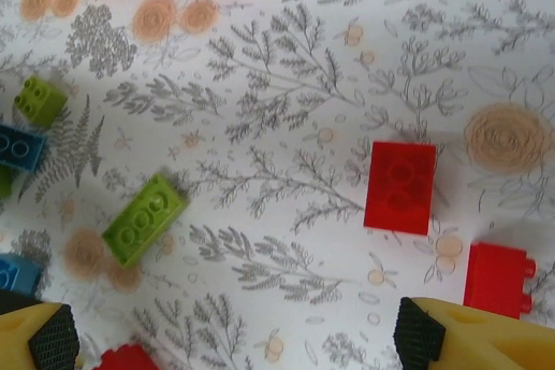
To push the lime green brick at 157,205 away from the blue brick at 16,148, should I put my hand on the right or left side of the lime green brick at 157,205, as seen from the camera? Left
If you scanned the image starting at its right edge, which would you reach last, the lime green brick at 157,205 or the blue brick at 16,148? The blue brick
